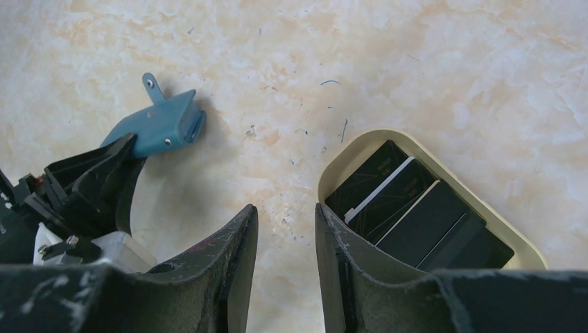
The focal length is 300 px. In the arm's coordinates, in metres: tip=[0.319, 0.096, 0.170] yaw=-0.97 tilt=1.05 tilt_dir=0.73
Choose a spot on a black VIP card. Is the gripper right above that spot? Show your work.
Black VIP card: pixel (388, 156)
Where the gripper would land: (321, 214)
Gap right in the image ≈ 0.066 m
Gap up in the image ≈ 0.053 m
Image right, in the arm's axes = (cos(yaw), sin(yaw)) = (cos(-0.97), sin(-0.97)) = (0.565, -0.825)
Image up, in the arm's axes = (-sin(yaw), cos(yaw)) = (0.825, 0.565)
Move = gap right * image right + gap up * image up = 0.066 * (0.565, -0.825) + 0.053 * (0.825, 0.565) = (0.081, -0.025) m
Goal = tip + move = (0.319, 0.096) + (0.081, -0.025) = (0.400, 0.071) m
Distance to move = sqrt(0.081^2 + (-0.025)^2) = 0.085 m
Lined up (within 0.02 m)? 0.085 >= 0.02, so no
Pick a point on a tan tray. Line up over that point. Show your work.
Tan tray: pixel (528, 259)
Where the gripper would land: (321, 214)
Gap right in the image ≈ 0.169 m
Gap up in the image ≈ -0.037 m
Image right, in the arm's axes = (cos(yaw), sin(yaw)) = (cos(-0.97), sin(-0.97)) = (0.565, -0.825)
Image up, in the arm's axes = (-sin(yaw), cos(yaw)) = (0.825, 0.565)
Move = gap right * image right + gap up * image up = 0.169 * (0.565, -0.825) + (-0.037) * (0.825, 0.565) = (0.065, -0.160) m
Goal = tip + move = (0.319, 0.096) + (0.065, -0.160) = (0.384, -0.064) m
Distance to move = sqrt(0.065^2 + (-0.160)^2) = 0.173 m
Lined up before the move (within 0.02 m)? 0.173 >= 0.02, so no
